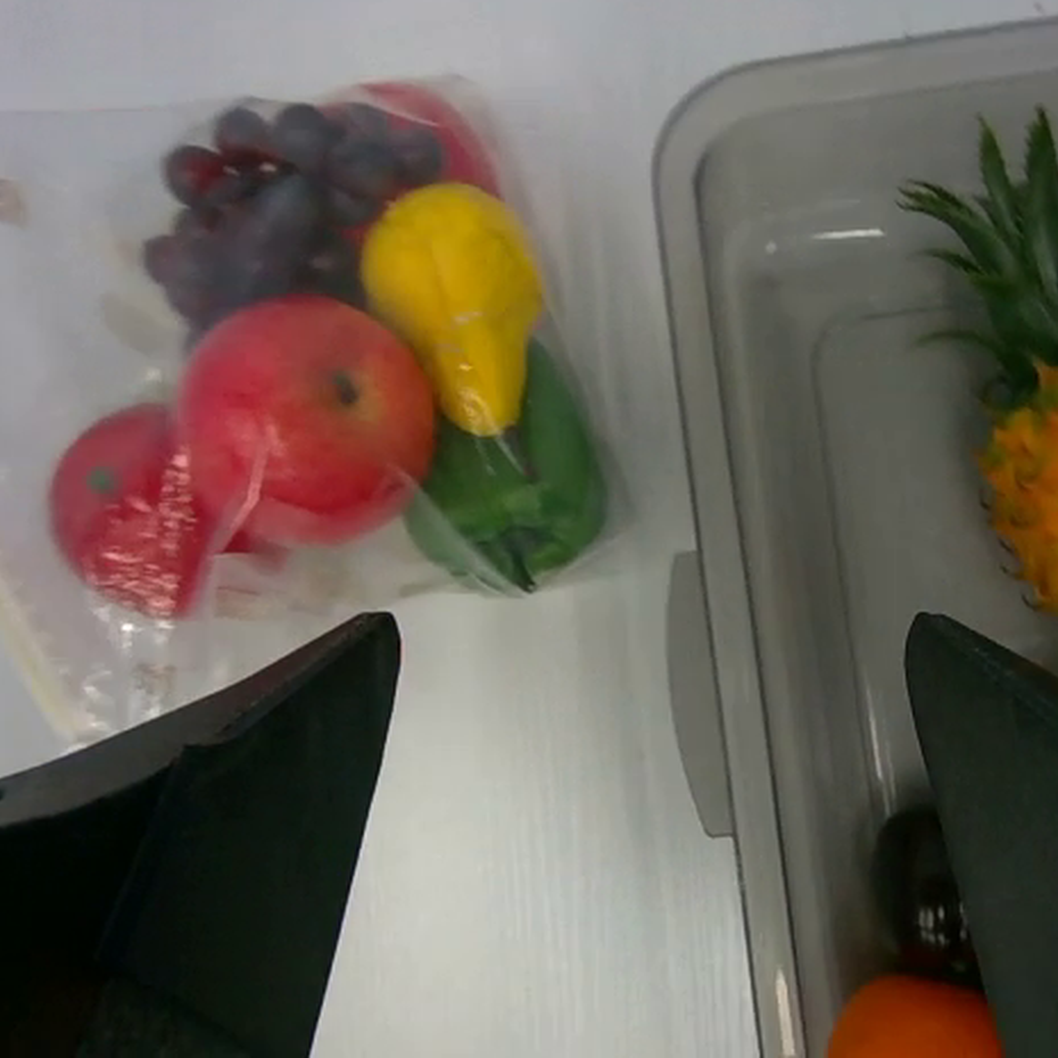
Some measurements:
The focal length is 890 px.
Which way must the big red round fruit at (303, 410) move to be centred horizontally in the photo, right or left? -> Right
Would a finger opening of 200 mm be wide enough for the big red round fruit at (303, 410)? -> Yes
